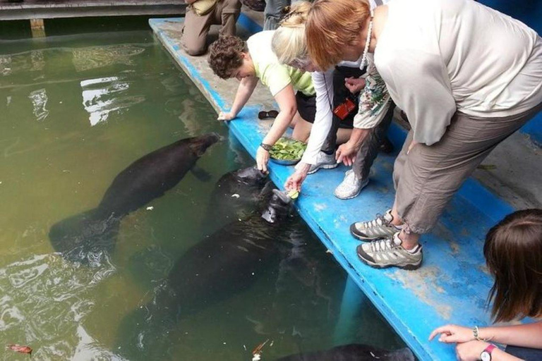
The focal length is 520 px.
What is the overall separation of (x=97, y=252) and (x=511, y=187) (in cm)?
286

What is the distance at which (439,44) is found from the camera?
2121 millimetres

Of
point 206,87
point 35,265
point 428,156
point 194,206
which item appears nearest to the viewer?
point 428,156

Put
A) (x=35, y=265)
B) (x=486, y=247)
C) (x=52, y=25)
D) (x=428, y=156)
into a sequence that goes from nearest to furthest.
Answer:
(x=486, y=247)
(x=428, y=156)
(x=35, y=265)
(x=52, y=25)

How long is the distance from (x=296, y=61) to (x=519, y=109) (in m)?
1.19

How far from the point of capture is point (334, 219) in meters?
3.50

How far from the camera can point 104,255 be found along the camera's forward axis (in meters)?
3.48

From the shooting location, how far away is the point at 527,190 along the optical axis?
3.51 meters

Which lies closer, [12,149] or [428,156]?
[428,156]

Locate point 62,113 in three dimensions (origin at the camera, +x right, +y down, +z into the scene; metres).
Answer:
(-2.14, -0.69, 5.30)

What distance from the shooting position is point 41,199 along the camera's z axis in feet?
13.1

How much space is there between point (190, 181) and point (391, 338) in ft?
6.92

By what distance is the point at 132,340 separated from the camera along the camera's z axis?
2918 mm

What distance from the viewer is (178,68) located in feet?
21.2

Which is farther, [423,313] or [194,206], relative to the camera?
[194,206]

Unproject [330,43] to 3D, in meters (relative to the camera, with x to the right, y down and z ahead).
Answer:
(0.26, -0.61, 2.29)

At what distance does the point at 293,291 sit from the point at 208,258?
0.58 meters

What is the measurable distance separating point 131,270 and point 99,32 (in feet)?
17.8

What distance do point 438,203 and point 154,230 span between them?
2.03 meters

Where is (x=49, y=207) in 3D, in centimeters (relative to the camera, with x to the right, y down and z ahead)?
(-168, 21, 392)

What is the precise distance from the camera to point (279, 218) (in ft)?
12.3

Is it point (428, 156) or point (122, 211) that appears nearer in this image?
point (428, 156)

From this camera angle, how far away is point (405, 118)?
168 inches
